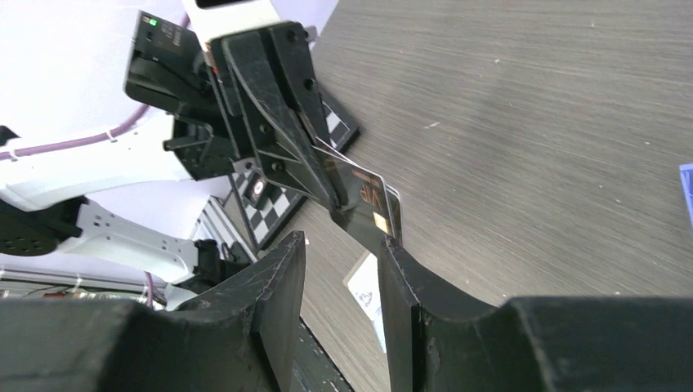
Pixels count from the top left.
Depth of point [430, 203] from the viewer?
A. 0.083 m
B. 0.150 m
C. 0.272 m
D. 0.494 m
D.
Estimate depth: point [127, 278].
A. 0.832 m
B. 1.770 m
A.
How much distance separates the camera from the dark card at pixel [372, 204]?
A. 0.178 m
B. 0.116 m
A.
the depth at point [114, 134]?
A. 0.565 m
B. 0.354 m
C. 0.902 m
B.
